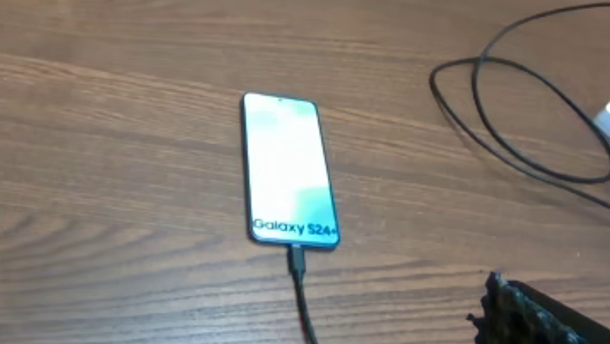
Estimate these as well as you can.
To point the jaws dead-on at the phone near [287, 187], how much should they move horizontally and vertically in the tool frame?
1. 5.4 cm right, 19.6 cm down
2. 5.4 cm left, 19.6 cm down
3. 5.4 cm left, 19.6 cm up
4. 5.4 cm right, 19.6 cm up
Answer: 1
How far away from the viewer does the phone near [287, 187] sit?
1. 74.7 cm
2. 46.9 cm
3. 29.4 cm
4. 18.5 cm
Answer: 2
